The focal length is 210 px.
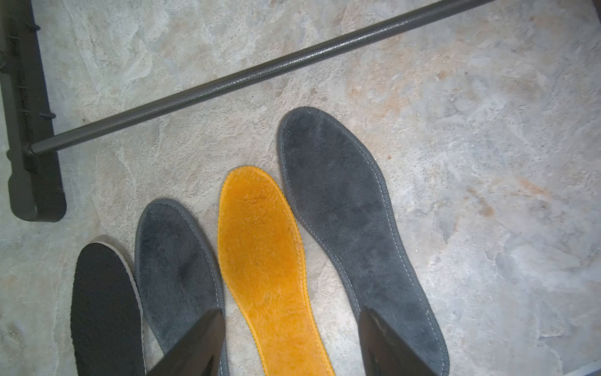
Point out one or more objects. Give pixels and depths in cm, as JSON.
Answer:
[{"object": "black insole", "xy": [104, 309], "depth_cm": 20.0}]

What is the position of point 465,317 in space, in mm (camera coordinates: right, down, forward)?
(152, 98, 182)

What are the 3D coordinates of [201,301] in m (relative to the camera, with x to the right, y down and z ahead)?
(-0.085, 0.091, 0.195)

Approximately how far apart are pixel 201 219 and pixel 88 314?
13.7cm

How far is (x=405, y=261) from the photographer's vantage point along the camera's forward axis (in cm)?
18.8

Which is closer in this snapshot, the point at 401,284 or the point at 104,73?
the point at 401,284

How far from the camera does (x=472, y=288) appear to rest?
18.3 cm

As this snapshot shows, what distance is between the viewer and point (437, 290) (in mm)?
186

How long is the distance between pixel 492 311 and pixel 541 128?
0.16 metres

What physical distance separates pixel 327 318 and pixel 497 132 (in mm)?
222

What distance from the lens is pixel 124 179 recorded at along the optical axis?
0.22 metres

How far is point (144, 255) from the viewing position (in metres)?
0.20

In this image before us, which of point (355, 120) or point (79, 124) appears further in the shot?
point (79, 124)

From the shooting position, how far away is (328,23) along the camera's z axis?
21.1cm

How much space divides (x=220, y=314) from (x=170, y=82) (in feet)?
0.75

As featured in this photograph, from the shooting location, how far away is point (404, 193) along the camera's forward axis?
19.4 centimetres

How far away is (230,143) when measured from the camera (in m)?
0.21
